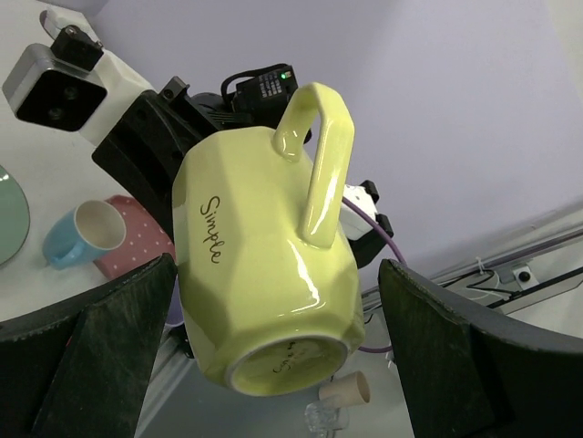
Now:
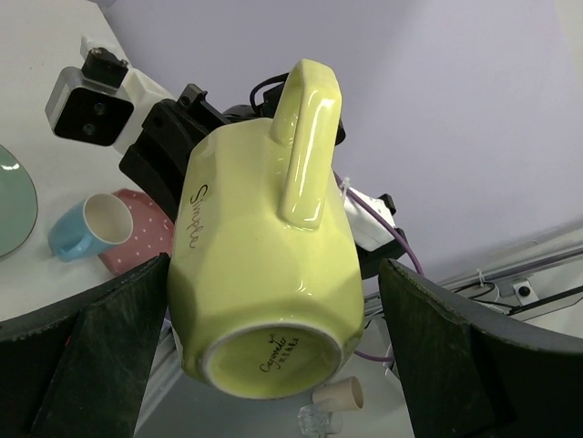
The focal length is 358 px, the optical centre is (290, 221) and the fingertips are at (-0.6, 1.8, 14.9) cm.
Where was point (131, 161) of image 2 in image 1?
[106, 153]
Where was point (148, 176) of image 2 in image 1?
[128, 171]
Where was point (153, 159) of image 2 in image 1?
[133, 153]
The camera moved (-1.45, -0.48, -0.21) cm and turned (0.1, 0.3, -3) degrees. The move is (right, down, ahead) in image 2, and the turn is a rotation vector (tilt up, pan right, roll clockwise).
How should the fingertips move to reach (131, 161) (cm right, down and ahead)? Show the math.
Same point in image 1: (106, 153)
Lens distortion: small
Corrected for the turn = (106, 153) rotated by (-0.1, -0.3, 3) degrees = (107, 144)
Shift in x = 107 - 131 = -24 px
Pixels from centre = 107 - 290 = -183 px
Depth = (focal length * move right - pixels from centre * move ahead) / shift = (358 * (-1.45) - (-183) * (-0.21)) / (-24) = (-519.1 - 38.43) / (-24) = -557.53 / (-24) = 23.2 cm
Right of the camera = (x - centre x) * depth / focal length = (131 - 290) * 23.2 / 358 = -10.3 cm
Down from the camera = (y - centre y) * depth / focal length = (161 - 221) * 23.2 / 358 = -3.9 cm
From the fingertips = (right, down, depth) - fingertips = (-10.3, -3.9, 23.2) - (-0.6, 1.8, 14.9) = (-9.7, -5.7, 8.3) cm
Would closing now pinch that exact spot? no
